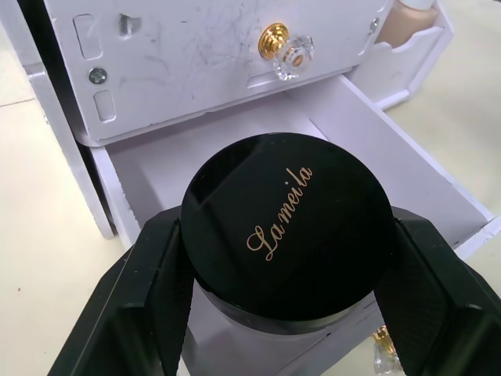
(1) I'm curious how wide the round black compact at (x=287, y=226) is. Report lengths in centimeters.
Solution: Probably around 5.1cm.
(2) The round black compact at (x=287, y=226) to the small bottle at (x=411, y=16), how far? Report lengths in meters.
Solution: Around 0.236m, point to point.
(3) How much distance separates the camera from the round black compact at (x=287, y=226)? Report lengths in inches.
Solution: Its depth is about 2.9in.
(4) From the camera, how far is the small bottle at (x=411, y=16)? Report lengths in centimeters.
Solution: 22.9cm.
